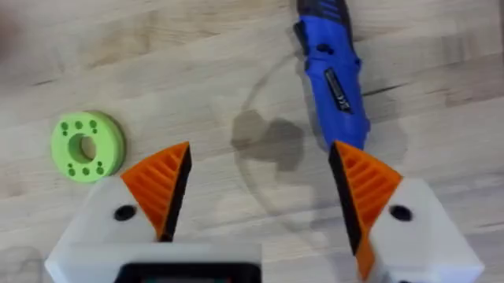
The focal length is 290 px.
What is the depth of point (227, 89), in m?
0.339
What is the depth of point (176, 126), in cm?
35.3
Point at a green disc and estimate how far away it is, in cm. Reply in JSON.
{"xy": [81, 126], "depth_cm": 35.3}
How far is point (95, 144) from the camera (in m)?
0.347
